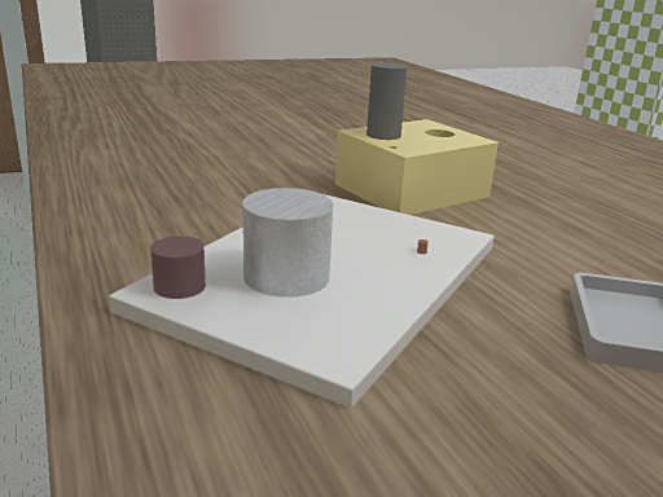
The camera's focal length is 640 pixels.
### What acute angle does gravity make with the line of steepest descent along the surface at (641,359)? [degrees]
~0 deg

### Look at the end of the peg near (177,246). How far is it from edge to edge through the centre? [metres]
~0.027 m

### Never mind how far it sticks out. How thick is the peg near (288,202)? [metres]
~0.047 m

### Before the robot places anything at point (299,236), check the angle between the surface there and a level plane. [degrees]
~90 deg

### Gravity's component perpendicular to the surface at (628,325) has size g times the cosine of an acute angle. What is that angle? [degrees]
~0 deg

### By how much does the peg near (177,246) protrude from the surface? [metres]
~0.023 m

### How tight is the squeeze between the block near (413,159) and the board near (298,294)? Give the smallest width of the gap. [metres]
~0.014 m

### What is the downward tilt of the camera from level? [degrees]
~24 deg

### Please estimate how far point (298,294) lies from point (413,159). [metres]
~0.170 m

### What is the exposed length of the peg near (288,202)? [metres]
~0.043 m

